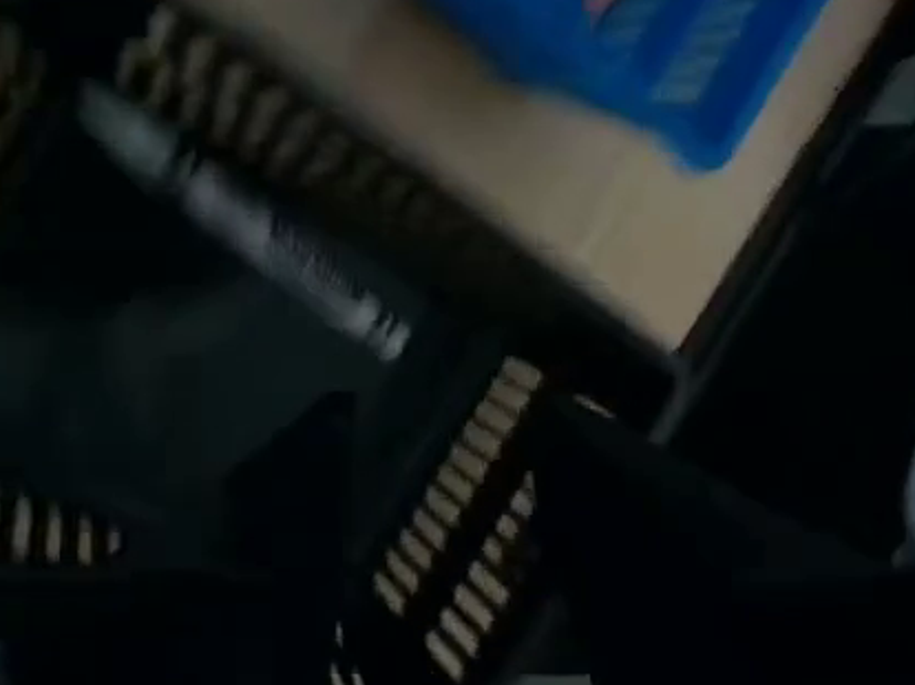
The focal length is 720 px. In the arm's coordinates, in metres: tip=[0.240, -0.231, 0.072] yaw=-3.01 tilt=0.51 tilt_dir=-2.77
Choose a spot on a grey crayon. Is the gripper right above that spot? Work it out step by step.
Grey crayon: pixel (257, 228)
Going straight down, the gripper lands at: (279, 318)
Error right in the image: about -0.004 m
Error up in the image: about 0.022 m
Image right, in the arm's axes = (cos(yaw), sin(yaw)) = (cos(-3.01), sin(-3.01)) = (-0.991, -0.131)
Image up, in the arm's axes = (-sin(yaw), cos(yaw)) = (0.131, -0.991)
Move = error right * image right + error up * image up = -0.004 * (-0.991, -0.131) + 0.022 * (0.131, -0.991) = (0.007, -0.021) m
Target = tip + move = (0.240, -0.231) + (0.007, -0.021) = (0.247, -0.252) m
Length of the move = sqrt(0.007^2 + (-0.021)^2) = 0.022 m
Lined up (within 0.02 m)? 0.022 >= 0.02, so no
